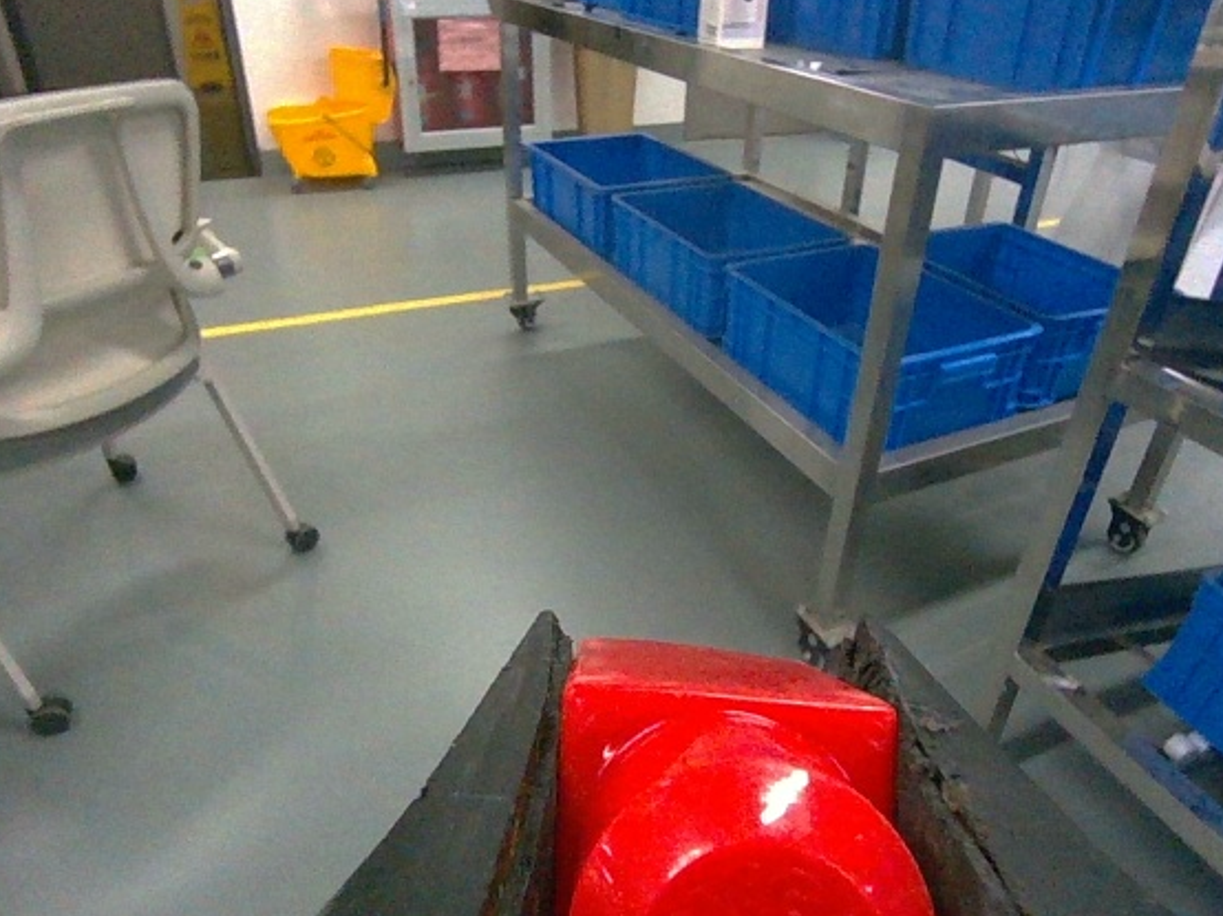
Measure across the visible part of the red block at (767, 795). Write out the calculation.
Real size ≈ 3.1 cm
Endpoints: (559, 795), (895, 795)
Size in pixels = 895 − 559 = 336 px
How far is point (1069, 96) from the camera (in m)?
1.074
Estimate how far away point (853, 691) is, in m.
0.088
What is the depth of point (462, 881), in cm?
6.0
